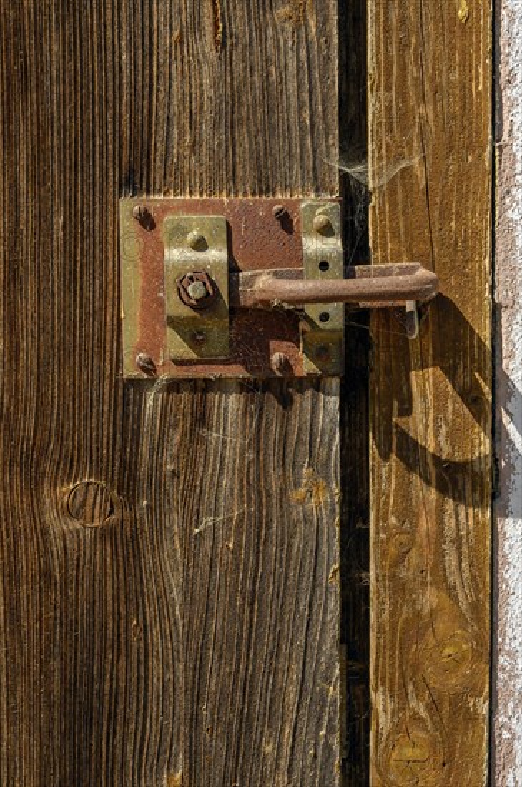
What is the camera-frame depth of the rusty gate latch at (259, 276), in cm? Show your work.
Edge pixels: (119, 286), (439, 286)
Real size across the view ~ 20.8 cm
Size in the image = 439 - 119 = 320 px
Focal length ~ 2260 px
Distance = focal length * real size / size in the image = 2260 * 20.8 / 320 = 146.9 cm
